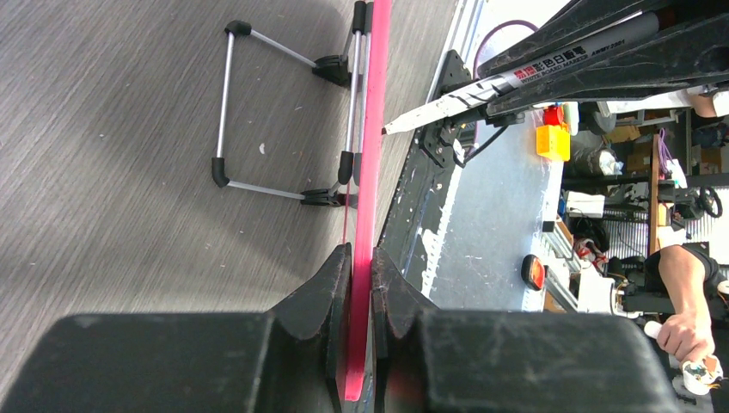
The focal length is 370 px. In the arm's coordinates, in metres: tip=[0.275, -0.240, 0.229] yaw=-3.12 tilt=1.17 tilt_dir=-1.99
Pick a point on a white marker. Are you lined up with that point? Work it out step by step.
White marker: at (634, 30)
Spot straight below the gripper: (177, 252)
Gap right in the image ≈ 0.069 m
Gap up in the image ≈ 0.087 m
Image right, in the arm's axes = (cos(yaw), sin(yaw)) = (cos(-3.12), sin(-3.12)) = (-1.000, -0.022)
Image up, in the arm's axes = (-sin(yaw), cos(yaw)) = (0.022, -1.000)
Move = gap right · image right + gap up · image up = 0.069 · (-1.000, -0.022) + 0.087 · (0.022, -1.000) = (-0.067, -0.089) m
Target = tip + move = (0.275, -0.240) + (-0.067, -0.089) = (0.208, -0.329) m
Length of the move = √((-0.067)² + (-0.089)²) = 0.111 m
Lined up (within 0.02 m)? 0.111 ≥ 0.02, so no
